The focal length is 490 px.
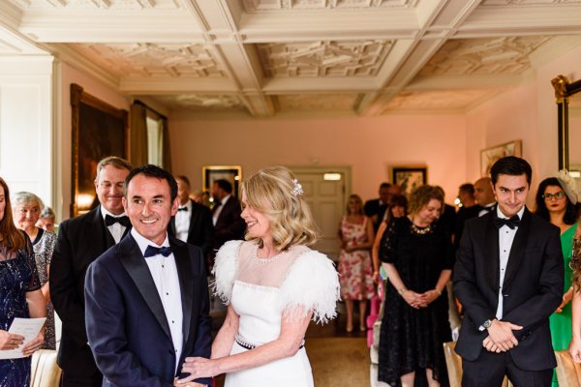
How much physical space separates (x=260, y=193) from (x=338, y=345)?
418cm

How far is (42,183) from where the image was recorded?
5305mm

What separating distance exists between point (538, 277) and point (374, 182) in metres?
7.50

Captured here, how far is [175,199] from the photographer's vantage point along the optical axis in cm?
193

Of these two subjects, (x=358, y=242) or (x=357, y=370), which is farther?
(x=358, y=242)

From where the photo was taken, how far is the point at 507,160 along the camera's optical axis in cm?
265

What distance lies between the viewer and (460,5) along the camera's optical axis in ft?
13.4

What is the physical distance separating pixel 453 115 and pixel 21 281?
907 cm

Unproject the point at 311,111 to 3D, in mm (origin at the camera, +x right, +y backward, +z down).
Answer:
(427, -10023, -1679)

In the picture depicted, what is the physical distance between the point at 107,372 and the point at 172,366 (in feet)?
0.73

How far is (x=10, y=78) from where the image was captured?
5285mm

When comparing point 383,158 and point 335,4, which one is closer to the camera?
point 335,4

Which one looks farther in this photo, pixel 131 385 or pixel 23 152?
pixel 23 152

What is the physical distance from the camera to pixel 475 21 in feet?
14.9

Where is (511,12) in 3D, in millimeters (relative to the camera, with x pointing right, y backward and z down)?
(2033, -4488, -1668)

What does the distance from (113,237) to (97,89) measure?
4659 mm

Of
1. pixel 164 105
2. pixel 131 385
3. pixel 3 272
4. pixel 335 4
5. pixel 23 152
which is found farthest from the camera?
pixel 164 105

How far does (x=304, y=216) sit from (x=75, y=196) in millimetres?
4546

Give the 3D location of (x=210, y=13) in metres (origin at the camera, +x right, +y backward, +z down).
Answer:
(-0.69, -4.23, -1.56)

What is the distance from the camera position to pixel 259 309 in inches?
75.2

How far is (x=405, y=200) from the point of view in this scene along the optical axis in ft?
18.2

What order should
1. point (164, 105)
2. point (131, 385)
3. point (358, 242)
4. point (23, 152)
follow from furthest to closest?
point (164, 105), point (358, 242), point (23, 152), point (131, 385)

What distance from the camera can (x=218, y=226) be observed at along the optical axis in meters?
6.72
